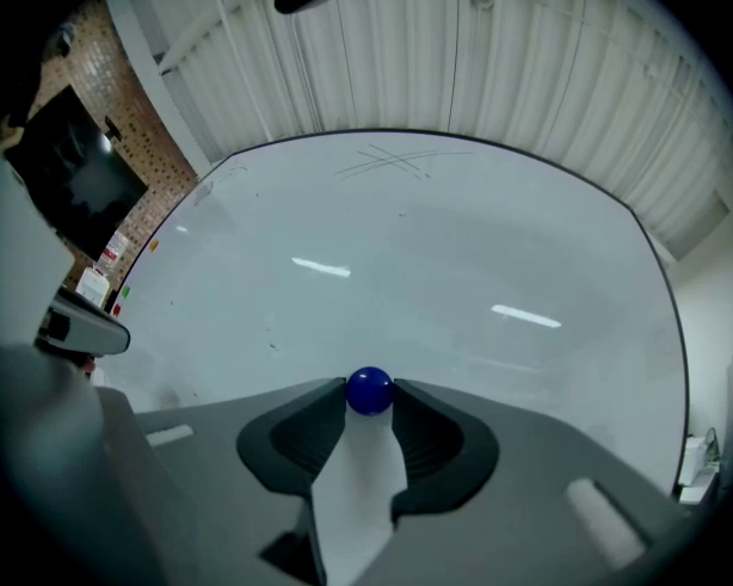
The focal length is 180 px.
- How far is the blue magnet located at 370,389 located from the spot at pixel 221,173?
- 61.6 cm
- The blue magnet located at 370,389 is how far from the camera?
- 10.5 cm
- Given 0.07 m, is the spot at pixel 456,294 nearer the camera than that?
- No
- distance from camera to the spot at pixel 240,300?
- 15.5 cm
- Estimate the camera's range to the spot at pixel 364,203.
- 19.1 cm
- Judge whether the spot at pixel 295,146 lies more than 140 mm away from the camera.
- Yes
